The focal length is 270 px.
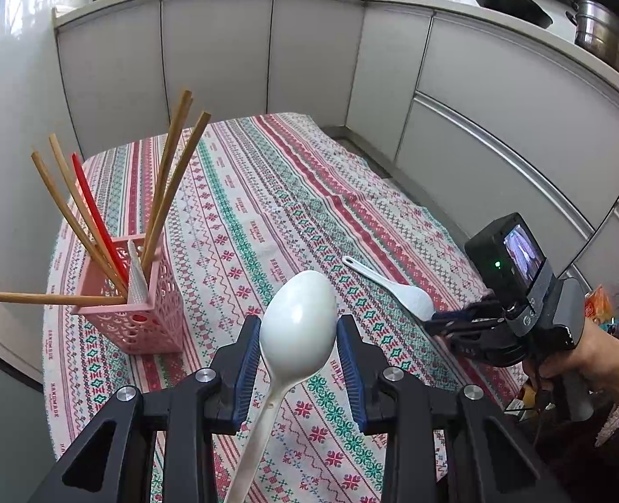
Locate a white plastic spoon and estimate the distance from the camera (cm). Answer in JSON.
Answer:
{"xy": [298, 319], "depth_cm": 11.6}

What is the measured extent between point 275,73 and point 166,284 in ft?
3.362

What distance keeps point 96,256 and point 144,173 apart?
334 millimetres

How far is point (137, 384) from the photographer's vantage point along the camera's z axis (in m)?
0.208

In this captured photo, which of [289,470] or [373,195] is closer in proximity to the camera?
[289,470]

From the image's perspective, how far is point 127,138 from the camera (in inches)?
32.71

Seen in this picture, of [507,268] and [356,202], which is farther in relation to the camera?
[356,202]

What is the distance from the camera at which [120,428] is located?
4.6 cm

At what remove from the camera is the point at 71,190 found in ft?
0.546

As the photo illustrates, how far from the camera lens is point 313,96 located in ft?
3.524

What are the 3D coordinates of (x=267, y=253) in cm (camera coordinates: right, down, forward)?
(-5.3, 0.3, 34.3)

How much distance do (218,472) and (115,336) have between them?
0.154 meters

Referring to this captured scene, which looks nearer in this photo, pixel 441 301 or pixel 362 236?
pixel 441 301

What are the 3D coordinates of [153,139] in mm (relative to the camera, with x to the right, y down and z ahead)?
(-376, -274, 540)

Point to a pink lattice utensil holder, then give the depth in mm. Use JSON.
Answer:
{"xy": [139, 306], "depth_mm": 164}

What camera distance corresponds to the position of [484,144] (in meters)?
0.631

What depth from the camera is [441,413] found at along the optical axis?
0.062 meters

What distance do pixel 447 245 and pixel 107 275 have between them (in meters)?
0.452

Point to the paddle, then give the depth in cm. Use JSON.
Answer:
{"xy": [393, 288], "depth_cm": 32.9}

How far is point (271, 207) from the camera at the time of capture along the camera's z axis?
1.347 feet
